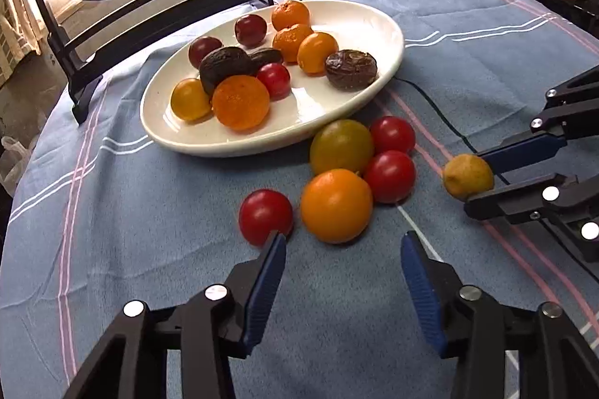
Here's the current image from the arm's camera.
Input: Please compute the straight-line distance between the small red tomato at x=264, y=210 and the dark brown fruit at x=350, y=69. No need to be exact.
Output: 13cm
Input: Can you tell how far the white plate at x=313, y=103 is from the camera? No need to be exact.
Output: 23cm
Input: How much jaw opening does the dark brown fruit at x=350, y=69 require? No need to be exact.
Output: 4cm
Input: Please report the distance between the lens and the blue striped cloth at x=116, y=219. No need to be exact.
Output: 17cm
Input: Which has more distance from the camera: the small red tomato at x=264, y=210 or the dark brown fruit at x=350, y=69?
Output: the dark brown fruit
